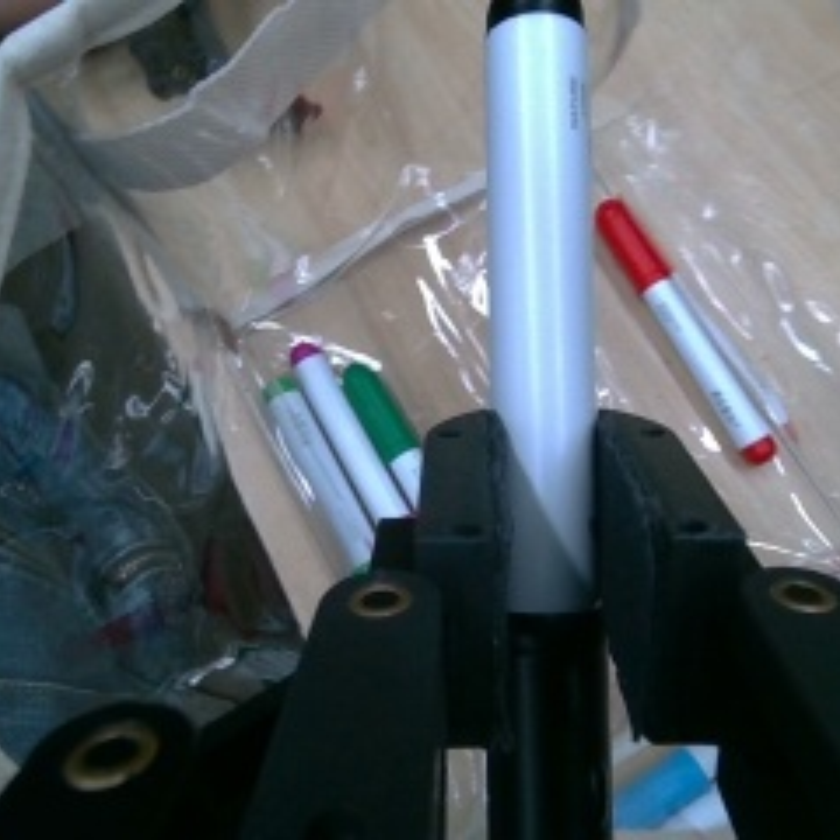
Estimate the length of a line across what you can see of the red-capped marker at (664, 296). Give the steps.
Physical span ≈ 13.7 cm
Opposite edges: (603, 201), (769, 460)
Span in pixels = √((769 - 603)² + (460 - 201)²) = 308 px
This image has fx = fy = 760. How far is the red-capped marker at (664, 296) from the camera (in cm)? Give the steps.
Distance = focal length × physical span / span in pixels = 760 × 13.7 / 308 = 33.8 cm
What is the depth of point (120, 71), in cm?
38.0
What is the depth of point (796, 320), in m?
0.347
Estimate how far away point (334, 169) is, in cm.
36.7
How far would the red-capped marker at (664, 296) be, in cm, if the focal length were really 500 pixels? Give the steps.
Distance = focal length × physical span / span in pixels = 500 × 13.7 / 308 = 22.2 cm
